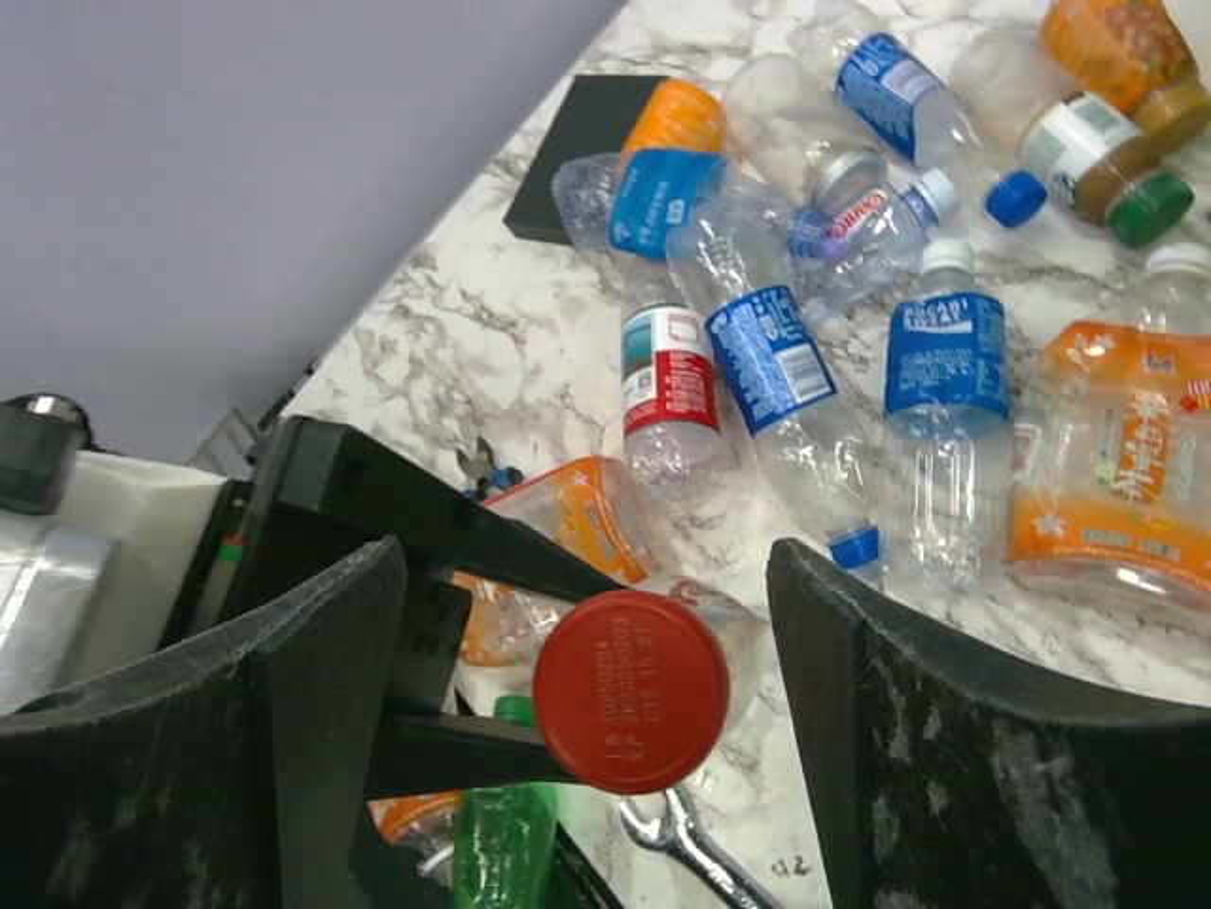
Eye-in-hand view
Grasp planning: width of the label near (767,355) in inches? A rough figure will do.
2
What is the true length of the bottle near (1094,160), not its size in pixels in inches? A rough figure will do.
7
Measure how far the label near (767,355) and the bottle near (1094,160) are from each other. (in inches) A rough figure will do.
9
